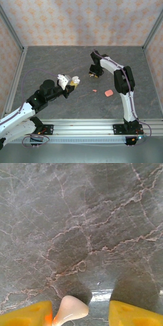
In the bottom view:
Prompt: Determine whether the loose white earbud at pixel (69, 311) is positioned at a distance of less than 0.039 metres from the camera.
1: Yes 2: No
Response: 2

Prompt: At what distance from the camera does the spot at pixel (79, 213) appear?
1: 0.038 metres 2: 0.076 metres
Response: 2

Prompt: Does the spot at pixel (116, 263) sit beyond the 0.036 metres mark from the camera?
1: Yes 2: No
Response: 1

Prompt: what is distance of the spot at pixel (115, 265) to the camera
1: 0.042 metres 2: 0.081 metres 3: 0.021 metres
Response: 2

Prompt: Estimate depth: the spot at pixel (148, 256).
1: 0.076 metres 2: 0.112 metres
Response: 1

